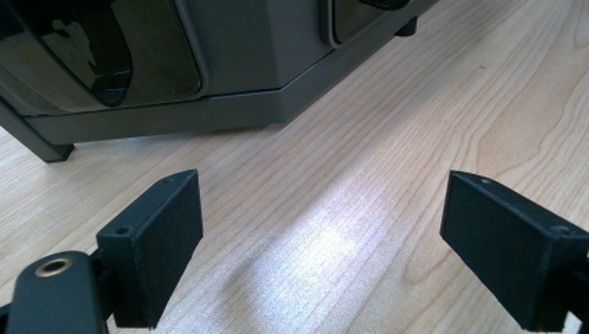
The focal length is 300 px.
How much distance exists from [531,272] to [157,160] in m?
0.190

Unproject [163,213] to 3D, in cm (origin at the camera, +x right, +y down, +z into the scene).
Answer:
(-3.3, 1.1, 7.5)

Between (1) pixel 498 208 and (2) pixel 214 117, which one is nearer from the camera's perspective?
(1) pixel 498 208

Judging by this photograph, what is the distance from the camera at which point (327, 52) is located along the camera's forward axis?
0.594ft

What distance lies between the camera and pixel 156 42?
140 mm

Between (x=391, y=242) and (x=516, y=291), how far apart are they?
2.71 inches

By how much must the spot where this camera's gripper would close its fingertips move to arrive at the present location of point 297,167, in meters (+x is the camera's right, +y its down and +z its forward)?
(-0.008, -0.007, 0.058)

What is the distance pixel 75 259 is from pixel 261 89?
0.124 meters

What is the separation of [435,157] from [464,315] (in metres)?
0.082

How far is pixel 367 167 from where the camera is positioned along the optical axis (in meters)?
0.166

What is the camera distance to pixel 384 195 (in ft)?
0.502

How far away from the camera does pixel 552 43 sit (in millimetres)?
229

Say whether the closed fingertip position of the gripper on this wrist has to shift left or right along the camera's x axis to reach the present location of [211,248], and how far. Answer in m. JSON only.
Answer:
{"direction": "left", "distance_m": 0.049}

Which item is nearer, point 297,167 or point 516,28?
point 297,167

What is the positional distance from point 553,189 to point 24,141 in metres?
0.302

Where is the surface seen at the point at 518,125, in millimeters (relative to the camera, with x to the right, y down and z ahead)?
(133, -25, 178)

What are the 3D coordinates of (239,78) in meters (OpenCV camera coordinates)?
(-0.029, -0.047, 0.161)

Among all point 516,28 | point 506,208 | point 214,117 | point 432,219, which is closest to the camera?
point 506,208

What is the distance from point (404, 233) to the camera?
13.8 centimetres

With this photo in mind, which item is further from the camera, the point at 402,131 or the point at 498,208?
the point at 402,131

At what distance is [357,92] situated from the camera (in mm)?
212

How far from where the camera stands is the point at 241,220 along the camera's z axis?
0.497 feet

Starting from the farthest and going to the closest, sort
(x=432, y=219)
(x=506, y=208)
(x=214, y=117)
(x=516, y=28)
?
(x=516, y=28) > (x=214, y=117) > (x=432, y=219) > (x=506, y=208)

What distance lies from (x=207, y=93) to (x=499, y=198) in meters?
0.146

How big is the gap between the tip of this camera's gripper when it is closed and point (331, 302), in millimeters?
48

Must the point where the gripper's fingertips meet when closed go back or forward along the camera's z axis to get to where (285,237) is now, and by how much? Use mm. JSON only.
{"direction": "forward", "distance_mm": 30}

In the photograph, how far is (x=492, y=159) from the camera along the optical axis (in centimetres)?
16.3
